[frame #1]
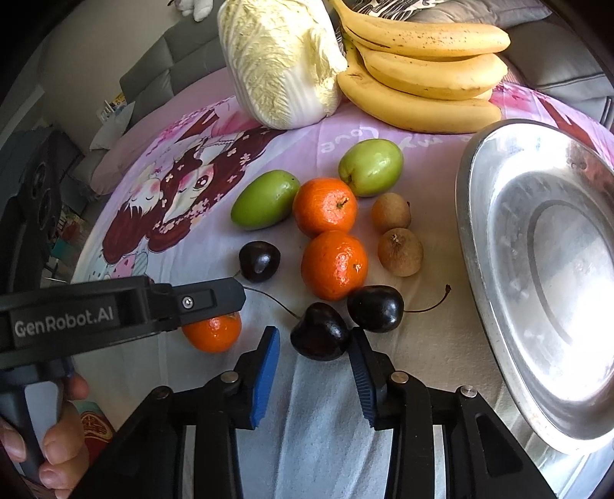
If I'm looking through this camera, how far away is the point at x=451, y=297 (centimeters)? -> 10.9 centimeters
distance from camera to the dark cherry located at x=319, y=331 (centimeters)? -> 10.7 centimeters
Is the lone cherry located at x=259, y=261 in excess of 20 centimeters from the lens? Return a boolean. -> false
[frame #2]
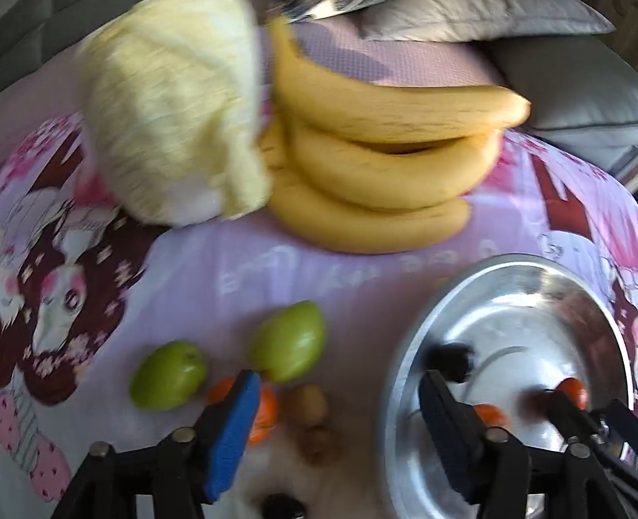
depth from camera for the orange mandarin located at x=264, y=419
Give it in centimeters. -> 14.1 centimeters
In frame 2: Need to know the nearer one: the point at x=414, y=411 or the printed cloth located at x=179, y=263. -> the point at x=414, y=411
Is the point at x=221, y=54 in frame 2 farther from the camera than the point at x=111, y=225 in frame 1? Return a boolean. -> false
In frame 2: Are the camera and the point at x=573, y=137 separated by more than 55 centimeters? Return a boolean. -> false
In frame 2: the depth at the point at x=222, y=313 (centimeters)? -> 18.6 centimeters
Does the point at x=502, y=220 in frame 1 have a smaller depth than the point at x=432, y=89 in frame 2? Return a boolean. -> true
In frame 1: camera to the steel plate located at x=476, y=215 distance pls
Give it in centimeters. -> 10.1 centimeters
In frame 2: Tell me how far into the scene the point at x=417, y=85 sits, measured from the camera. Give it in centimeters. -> 32.8 centimeters
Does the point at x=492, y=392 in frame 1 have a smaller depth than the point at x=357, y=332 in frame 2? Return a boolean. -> true
